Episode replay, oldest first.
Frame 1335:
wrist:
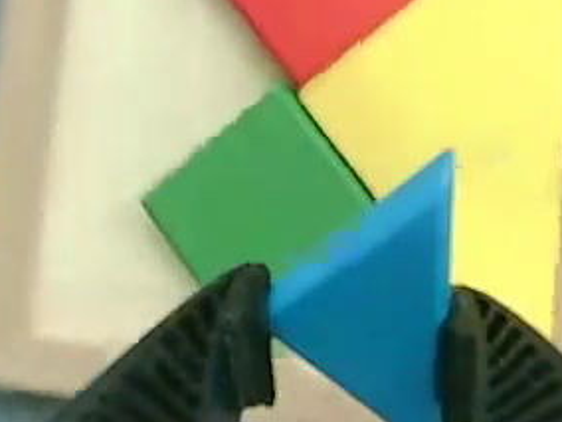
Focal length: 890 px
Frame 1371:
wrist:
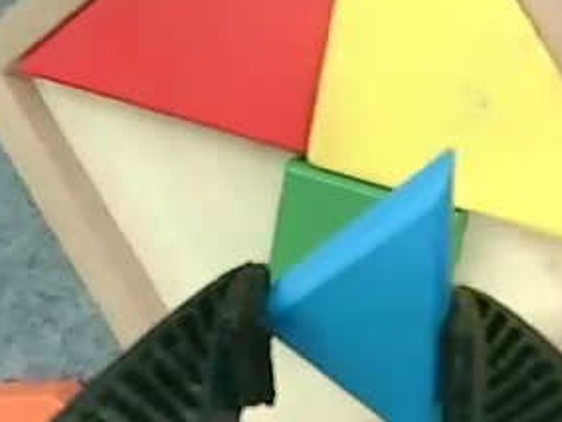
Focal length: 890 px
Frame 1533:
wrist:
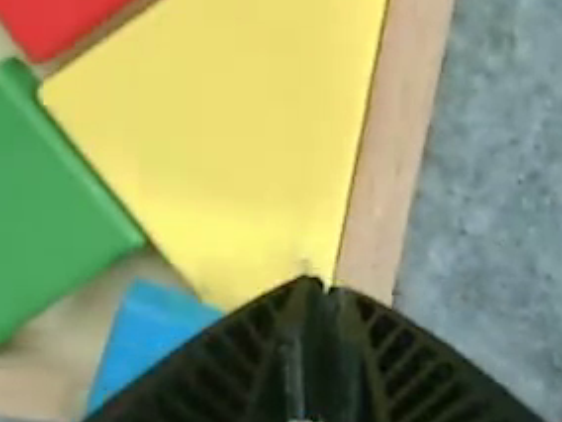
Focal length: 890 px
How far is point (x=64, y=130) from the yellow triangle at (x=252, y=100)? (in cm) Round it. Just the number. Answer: 3
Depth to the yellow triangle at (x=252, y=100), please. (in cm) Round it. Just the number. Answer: 13
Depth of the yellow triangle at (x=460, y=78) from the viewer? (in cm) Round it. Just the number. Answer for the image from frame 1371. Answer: 15
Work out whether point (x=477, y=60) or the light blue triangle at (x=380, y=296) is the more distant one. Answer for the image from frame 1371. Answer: point (x=477, y=60)
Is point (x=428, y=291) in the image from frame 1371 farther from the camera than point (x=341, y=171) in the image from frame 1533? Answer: No.
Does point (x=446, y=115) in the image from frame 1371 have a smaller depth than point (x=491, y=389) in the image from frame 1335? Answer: No.
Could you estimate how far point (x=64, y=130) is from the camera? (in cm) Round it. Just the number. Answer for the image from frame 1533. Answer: 14
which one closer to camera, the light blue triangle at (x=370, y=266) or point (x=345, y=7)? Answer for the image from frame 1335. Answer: light blue triangle at (x=370, y=266)
